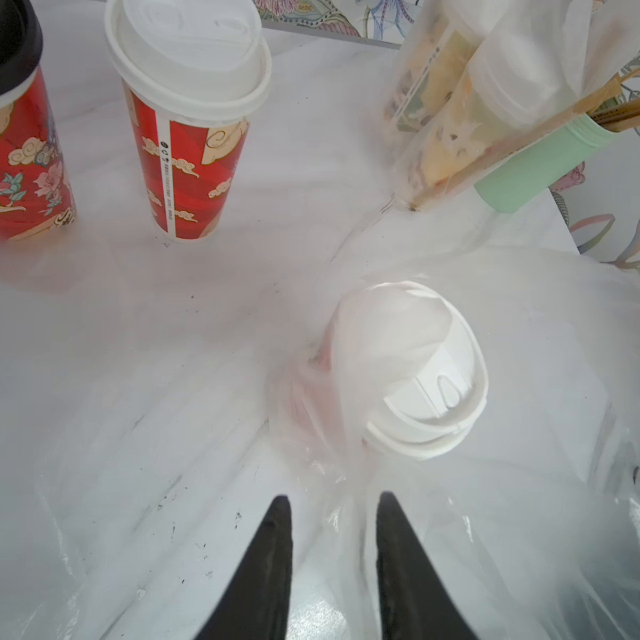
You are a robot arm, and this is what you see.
<question>Break down the path from the hand to the cup at pixel (190, 52) into its three gripper-frame parts.
a) 3.0 inches to the right, 4.6 inches down and 6.4 inches forward b) 3.0 inches to the left, 4.6 inches up and 6.4 inches forward c) 3.0 inches to the right, 4.6 inches up and 6.4 inches forward d) 3.0 inches to the left, 4.6 inches down and 6.4 inches forward</question>
<answer>b</answer>
